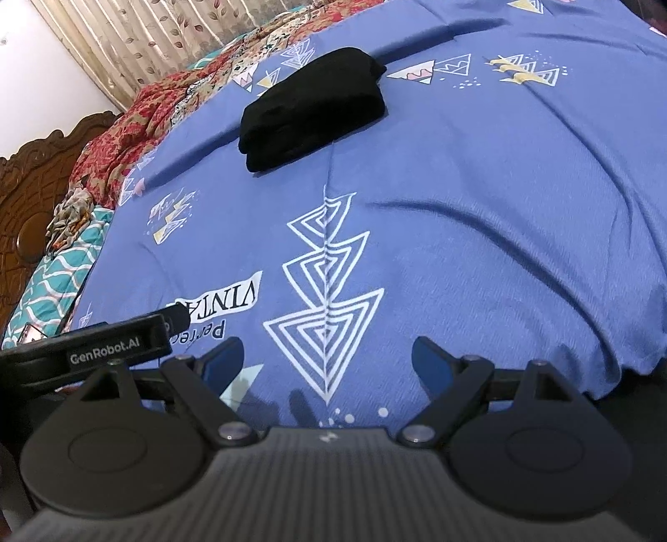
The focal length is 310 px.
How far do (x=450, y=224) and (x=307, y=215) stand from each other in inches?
5.96

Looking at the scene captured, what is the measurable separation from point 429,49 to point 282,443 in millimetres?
607

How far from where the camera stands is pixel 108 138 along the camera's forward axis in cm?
88.1

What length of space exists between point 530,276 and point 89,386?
212 mm

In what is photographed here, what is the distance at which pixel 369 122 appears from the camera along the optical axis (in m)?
0.36

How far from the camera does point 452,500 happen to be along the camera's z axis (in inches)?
1.45

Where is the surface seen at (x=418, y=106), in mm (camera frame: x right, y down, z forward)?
(111, -194, 329)

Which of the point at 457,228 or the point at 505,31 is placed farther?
the point at 505,31

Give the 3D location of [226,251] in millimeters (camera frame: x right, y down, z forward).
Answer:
(-115, -19, 349)

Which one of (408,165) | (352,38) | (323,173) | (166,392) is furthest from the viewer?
(352,38)

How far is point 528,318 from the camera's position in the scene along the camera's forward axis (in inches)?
5.73

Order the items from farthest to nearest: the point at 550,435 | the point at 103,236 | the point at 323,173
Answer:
the point at 103,236, the point at 323,173, the point at 550,435

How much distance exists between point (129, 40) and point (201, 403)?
1.76 metres

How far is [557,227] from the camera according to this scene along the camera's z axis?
157mm

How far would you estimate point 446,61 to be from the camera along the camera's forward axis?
0.38 metres

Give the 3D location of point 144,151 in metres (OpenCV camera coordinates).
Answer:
(-0.624, -0.398, 0.888)

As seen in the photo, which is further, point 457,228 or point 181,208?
point 181,208

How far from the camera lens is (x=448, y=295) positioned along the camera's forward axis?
0.18 metres

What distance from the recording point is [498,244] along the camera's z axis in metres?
0.18

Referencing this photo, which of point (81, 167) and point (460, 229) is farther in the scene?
point (81, 167)

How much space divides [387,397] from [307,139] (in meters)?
0.34

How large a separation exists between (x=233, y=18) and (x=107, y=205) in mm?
951

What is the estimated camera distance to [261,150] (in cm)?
40.6
